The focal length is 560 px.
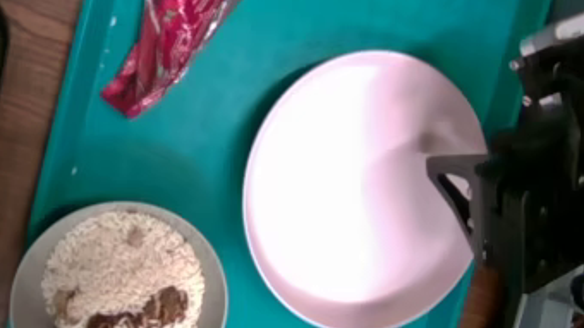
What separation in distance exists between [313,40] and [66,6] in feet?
0.515

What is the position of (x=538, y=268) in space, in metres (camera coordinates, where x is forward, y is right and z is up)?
(0.296, 0.127, -0.055)

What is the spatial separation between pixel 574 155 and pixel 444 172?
0.088m

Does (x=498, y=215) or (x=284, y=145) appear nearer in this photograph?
(x=498, y=215)

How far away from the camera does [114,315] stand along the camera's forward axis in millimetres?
326

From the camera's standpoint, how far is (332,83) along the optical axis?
369mm

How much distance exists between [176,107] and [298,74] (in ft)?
0.275

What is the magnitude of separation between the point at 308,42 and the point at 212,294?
0.175 meters

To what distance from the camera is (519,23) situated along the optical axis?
0.422m

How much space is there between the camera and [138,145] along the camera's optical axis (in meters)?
0.346

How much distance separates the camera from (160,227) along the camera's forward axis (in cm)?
33.8

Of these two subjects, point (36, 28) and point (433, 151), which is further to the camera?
point (433, 151)

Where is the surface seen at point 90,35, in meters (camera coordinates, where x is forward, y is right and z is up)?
(0.323, -0.119, 0.076)

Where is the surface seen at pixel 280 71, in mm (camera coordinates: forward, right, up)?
(371, -8, 61)

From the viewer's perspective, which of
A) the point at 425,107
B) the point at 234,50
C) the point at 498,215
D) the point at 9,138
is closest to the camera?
the point at 498,215

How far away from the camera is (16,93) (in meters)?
0.322

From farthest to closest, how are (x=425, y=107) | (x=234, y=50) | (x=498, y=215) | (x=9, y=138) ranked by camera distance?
(x=425, y=107) > (x=234, y=50) > (x=9, y=138) > (x=498, y=215)

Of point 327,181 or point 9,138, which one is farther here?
point 327,181

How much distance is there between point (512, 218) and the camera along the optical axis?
0.286 m

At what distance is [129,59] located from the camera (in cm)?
33.3

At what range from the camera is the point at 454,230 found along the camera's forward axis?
1.364ft

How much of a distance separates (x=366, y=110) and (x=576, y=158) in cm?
14.2

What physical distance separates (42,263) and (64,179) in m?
0.052
